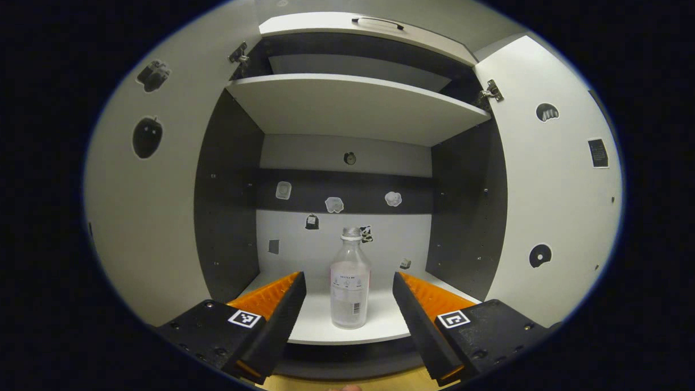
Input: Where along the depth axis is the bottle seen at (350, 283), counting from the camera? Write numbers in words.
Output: Twenty centimetres.
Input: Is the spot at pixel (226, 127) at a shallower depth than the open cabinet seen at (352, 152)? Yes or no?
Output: Yes.
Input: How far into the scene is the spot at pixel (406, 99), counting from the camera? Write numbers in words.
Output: Twenty-six centimetres.
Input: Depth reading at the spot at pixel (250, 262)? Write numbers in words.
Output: Thirty-seven centimetres.
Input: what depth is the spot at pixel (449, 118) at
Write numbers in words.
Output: Thirty centimetres.
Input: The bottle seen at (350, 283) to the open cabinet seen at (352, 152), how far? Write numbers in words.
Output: Thirty-seven centimetres.
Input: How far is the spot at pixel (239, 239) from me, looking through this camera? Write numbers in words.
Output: Thirty-two centimetres.
